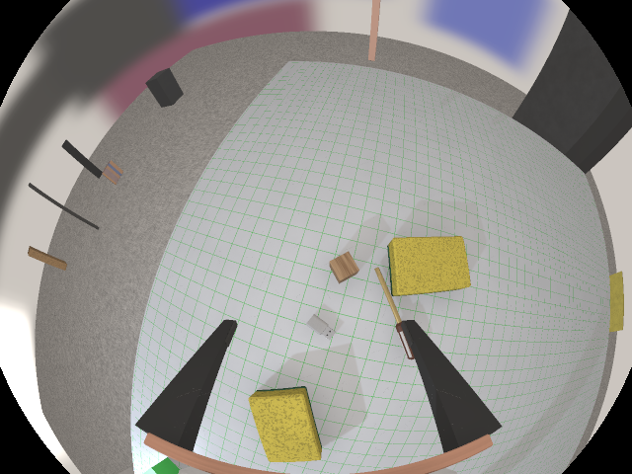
Compute the depth of the cube @ (344, 267) in camera coordinates. Approximately 23.1 cm
Compute the depth of the plug @ (320, 327) in camera coordinates. Approximately 22.6 cm
Compute the depth of pixel (250, 331) in camera coordinates. Approximately 23.5 cm
Compute the depth of the sponge @ (286, 425) in camera coordinates. Approximately 16.6 cm
